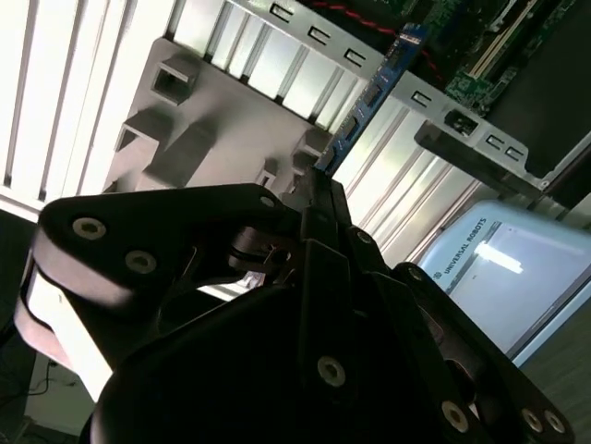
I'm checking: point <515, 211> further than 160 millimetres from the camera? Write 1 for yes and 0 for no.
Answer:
1
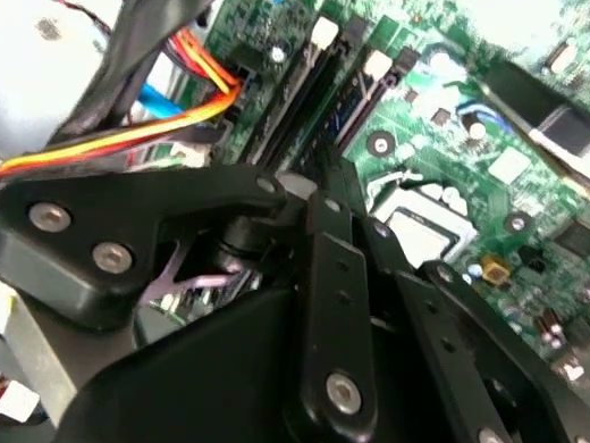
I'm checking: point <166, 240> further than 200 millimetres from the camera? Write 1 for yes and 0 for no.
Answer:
0
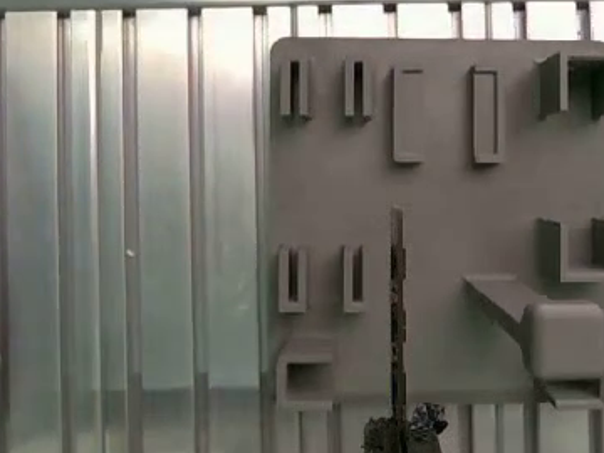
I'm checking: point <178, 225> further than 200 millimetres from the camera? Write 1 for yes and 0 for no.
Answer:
1
